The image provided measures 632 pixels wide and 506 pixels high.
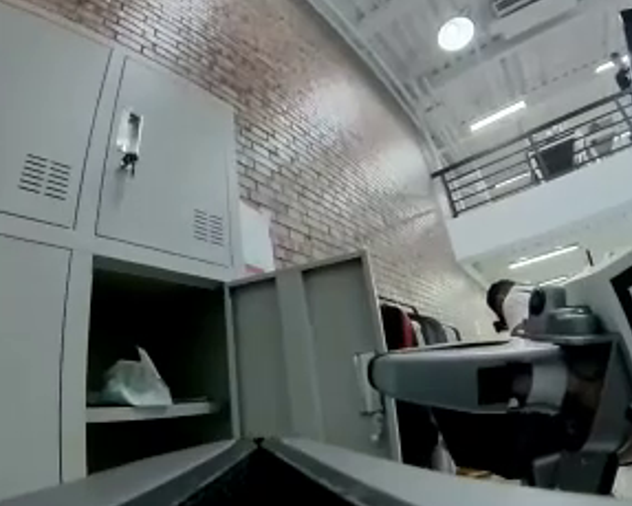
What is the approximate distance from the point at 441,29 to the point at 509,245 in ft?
9.955

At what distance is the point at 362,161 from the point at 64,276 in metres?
2.639

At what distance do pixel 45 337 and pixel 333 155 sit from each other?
2225 millimetres

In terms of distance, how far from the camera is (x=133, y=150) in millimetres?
503

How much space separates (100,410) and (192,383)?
22.3 centimetres

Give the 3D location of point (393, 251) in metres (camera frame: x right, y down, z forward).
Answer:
(0.610, -0.012, 2.659)

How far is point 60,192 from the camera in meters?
0.376

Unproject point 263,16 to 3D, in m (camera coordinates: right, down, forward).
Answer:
(-0.339, -1.840, 2.295)

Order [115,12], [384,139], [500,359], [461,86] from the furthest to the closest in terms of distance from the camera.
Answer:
[461,86] → [384,139] → [115,12] → [500,359]

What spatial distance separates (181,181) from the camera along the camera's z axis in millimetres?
573

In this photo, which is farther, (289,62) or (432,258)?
(432,258)

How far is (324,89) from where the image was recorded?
2.699 meters

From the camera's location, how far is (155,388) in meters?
0.433

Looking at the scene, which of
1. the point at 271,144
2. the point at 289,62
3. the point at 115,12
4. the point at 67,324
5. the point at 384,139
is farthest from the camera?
the point at 384,139

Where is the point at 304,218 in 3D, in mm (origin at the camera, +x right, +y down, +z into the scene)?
(-55, -179, 1739)

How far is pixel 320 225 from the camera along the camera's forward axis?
1.846m

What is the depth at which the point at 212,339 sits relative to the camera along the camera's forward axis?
566 millimetres

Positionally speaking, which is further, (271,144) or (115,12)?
(271,144)

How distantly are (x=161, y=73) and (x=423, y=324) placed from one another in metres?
1.184

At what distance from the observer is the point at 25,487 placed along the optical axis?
0.715ft

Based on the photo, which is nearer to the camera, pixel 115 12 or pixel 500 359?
pixel 500 359

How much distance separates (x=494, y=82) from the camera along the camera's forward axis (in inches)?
189.53

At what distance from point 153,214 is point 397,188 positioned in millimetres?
3108
